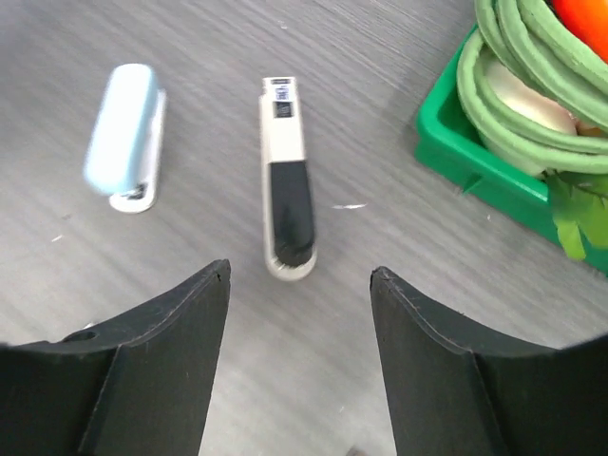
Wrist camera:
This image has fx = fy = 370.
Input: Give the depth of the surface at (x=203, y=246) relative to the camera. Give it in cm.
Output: 27.9 centimetres from the camera.
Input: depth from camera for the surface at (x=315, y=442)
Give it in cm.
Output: About 24.9 centimetres from the camera.
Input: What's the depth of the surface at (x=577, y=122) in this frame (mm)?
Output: The camera is 239 millimetres from the surface at (x=577, y=122).
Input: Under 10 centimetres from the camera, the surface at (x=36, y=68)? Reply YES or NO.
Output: NO
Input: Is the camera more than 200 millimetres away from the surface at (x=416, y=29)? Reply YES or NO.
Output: YES
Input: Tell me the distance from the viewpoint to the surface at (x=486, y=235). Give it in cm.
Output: Its depth is about 29.4 centimetres.
